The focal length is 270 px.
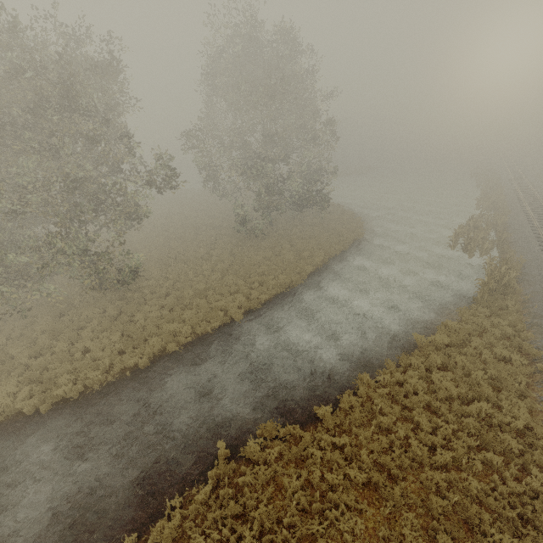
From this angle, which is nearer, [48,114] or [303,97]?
[48,114]

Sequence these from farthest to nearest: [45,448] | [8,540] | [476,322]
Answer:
[476,322] → [45,448] → [8,540]

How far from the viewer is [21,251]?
1241 cm

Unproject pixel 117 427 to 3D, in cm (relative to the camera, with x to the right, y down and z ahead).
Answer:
(-580, 586, 1022)

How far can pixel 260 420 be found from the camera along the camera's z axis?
10078 mm

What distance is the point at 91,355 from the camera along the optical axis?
13.5 m

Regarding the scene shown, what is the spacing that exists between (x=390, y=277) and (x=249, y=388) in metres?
13.0

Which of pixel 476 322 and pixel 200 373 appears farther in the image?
pixel 476 322

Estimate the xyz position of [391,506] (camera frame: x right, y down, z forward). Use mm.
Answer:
(3242, 6335, 7332)

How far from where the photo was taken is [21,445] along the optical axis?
982cm

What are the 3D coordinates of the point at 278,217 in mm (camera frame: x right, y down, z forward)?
(846, -6322, 31859)

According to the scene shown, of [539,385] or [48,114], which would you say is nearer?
[539,385]

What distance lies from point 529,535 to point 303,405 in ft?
21.2

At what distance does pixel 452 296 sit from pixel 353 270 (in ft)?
21.2

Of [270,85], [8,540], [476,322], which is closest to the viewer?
[8,540]

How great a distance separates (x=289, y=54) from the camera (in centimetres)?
1923

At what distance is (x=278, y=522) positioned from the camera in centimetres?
736

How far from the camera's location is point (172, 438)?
9.70 meters

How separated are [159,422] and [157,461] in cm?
148

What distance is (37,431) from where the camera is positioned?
10.2 m

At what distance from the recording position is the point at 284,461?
8.67m
